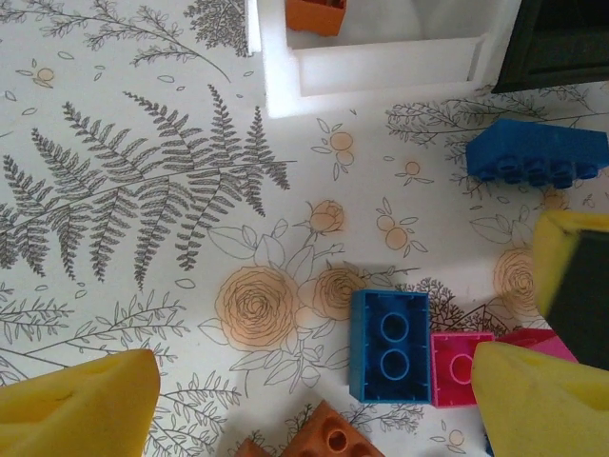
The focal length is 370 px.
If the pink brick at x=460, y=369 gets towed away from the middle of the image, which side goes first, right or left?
right
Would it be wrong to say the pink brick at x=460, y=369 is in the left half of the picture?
yes
